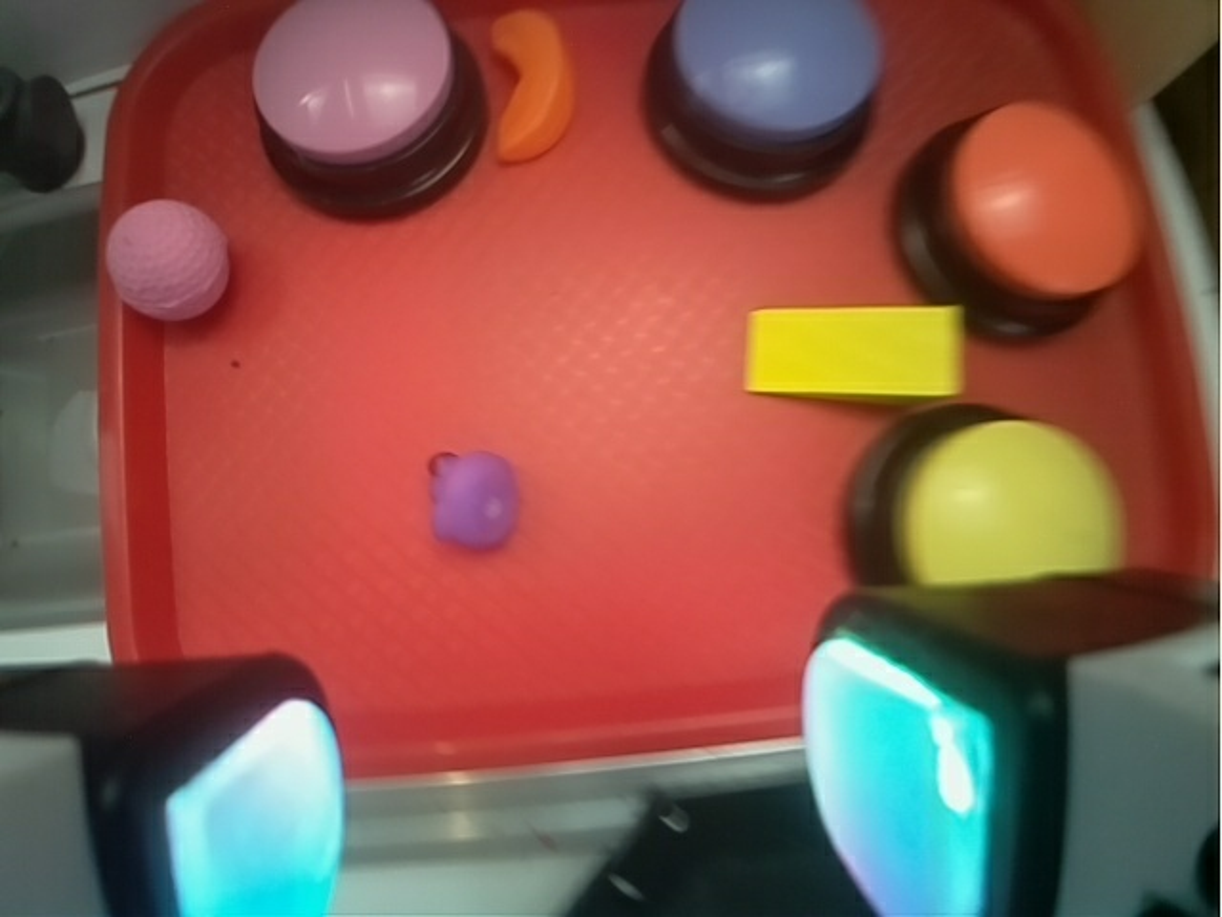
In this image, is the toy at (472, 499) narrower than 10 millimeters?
nope
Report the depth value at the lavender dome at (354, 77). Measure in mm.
Approximately 205 millimeters.
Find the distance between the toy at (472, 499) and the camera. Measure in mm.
The depth is 201 millimeters.
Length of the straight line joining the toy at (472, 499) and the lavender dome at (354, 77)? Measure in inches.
Somewhere around 5.8 inches.
